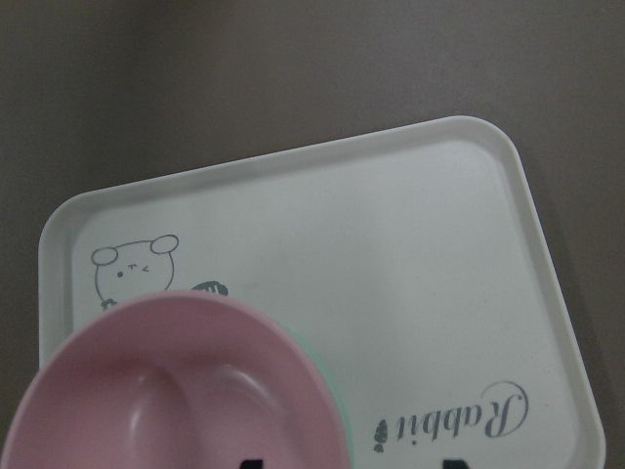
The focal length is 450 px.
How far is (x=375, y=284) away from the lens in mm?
270

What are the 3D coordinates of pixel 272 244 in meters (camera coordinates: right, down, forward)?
(-0.026, 0.007, 0.284)

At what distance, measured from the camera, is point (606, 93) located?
28.4 centimetres

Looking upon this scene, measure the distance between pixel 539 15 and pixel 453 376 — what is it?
244 millimetres

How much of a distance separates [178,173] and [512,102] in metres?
0.223

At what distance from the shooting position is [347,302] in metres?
0.269

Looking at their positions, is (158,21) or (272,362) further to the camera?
(158,21)

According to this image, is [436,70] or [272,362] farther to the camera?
[436,70]

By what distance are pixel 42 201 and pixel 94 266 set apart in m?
0.064

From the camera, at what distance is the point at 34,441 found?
0.199 meters

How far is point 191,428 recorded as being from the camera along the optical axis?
236 millimetres

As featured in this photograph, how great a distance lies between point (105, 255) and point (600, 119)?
32.6 cm

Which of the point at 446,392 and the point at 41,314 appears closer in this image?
the point at 446,392

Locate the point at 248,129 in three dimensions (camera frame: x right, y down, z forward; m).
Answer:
(-0.044, -0.070, 0.306)

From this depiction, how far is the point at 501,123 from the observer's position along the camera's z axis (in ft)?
0.941

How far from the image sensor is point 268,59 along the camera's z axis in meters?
0.318

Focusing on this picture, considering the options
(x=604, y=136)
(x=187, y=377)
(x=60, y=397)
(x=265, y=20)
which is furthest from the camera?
(x=265, y=20)

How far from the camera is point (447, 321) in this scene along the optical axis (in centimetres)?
26.0

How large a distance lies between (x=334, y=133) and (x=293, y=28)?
8.8cm

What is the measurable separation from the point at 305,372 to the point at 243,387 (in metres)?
0.049

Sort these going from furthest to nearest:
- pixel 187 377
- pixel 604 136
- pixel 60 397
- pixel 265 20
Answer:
pixel 265 20 → pixel 604 136 → pixel 187 377 → pixel 60 397

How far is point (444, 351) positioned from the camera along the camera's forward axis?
0.256m

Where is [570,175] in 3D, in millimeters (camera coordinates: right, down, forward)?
(156, -35, 274)
